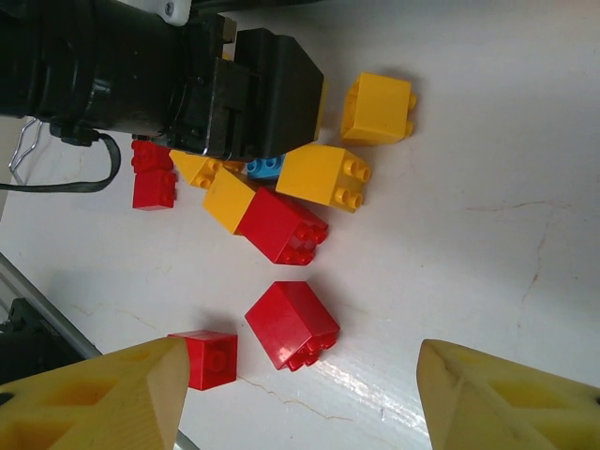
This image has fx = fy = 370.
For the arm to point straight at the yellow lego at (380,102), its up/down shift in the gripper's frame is 4.2 centimetres up.
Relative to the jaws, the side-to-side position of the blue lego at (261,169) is 2.7 centimetres to the left.
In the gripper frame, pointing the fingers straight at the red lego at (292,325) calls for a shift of 0.5 centimetres to the left and 6.6 centimetres down.
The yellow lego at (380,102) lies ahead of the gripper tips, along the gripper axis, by 13.6 centimetres.
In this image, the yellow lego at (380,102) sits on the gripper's right.
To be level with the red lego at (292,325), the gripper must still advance 8.5 centimetres.
